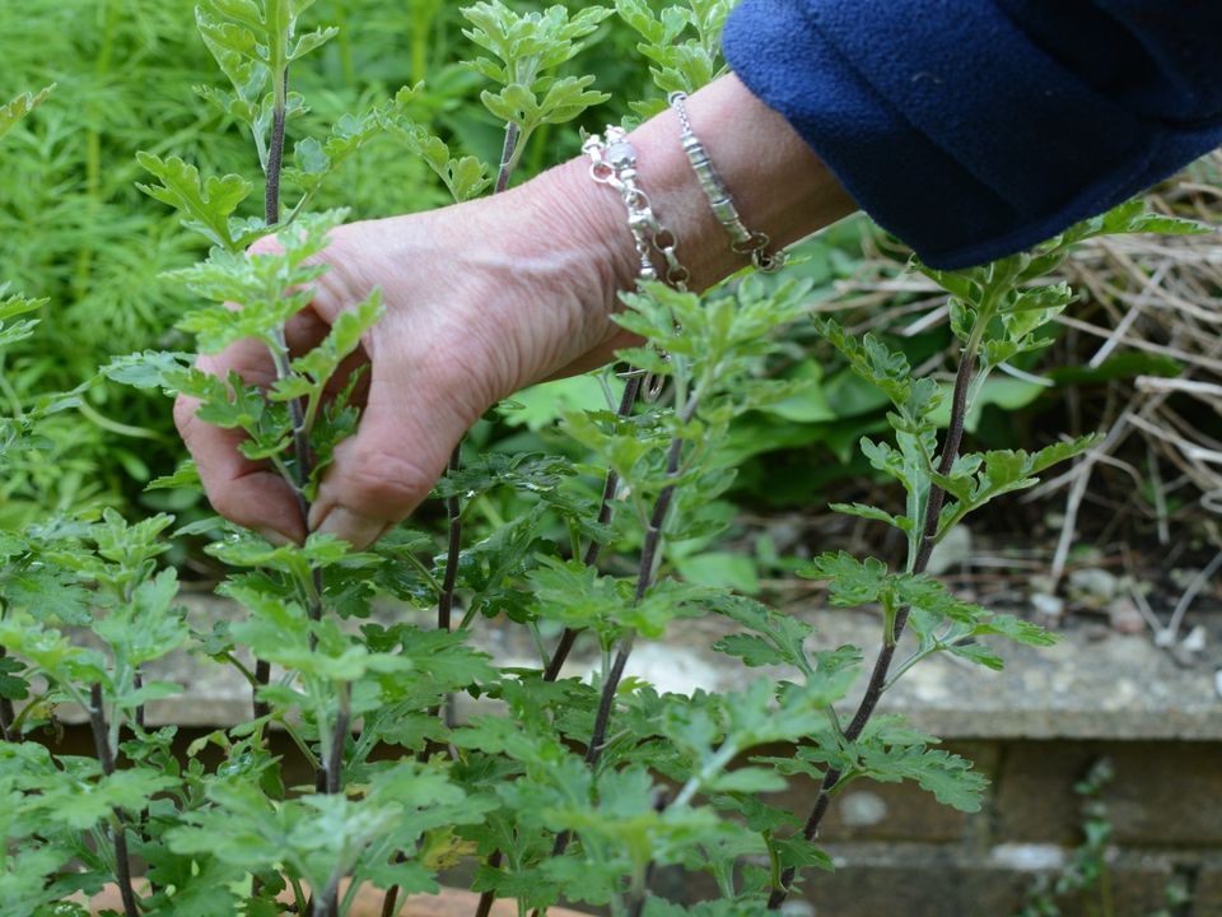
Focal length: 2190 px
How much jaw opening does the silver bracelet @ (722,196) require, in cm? 0.7 centimeters
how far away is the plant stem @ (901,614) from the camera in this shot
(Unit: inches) 24.9 inches
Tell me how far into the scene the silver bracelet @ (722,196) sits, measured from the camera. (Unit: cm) 59.3 centimeters
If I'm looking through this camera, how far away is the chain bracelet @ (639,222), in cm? 59.2 centimeters
